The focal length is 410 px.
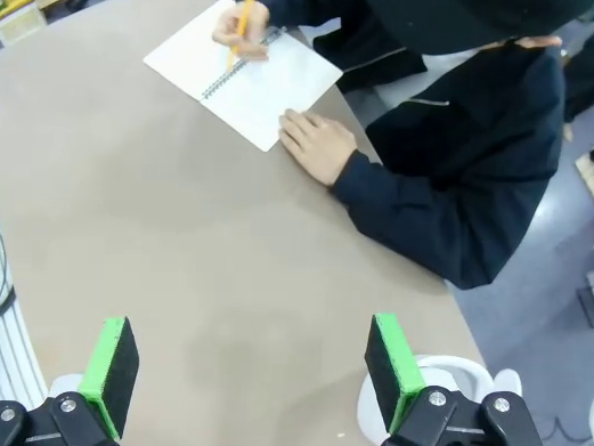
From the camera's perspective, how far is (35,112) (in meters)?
0.59

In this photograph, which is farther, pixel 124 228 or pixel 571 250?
pixel 571 250

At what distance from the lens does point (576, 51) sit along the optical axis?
4.879 feet

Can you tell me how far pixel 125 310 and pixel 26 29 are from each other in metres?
1.82

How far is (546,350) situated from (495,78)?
4.965ft

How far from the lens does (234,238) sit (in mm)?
570

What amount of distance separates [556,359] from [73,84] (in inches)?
77.47

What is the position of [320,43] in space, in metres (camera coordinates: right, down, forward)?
(0.048, -0.349, 0.755)

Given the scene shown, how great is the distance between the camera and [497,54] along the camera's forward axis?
475mm

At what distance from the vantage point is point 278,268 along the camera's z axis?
0.56 metres

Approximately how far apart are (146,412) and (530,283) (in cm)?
163.7

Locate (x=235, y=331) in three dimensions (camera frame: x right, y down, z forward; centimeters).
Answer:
(-8.2, 14.4, 53.4)

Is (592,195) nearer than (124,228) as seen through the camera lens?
No

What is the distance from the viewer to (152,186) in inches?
22.73

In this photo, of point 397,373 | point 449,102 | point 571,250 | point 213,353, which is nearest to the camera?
point 397,373

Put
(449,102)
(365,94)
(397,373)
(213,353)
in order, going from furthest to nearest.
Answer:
(365,94) > (449,102) > (213,353) > (397,373)

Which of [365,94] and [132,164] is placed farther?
[365,94]

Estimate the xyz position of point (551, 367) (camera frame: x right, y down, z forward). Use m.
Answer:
(1.117, 0.629, 1.496)

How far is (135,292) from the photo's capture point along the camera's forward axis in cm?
53.1

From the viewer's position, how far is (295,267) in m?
0.57

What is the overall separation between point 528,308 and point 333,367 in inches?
55.00

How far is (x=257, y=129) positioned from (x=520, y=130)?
383 millimetres

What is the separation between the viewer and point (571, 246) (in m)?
1.66
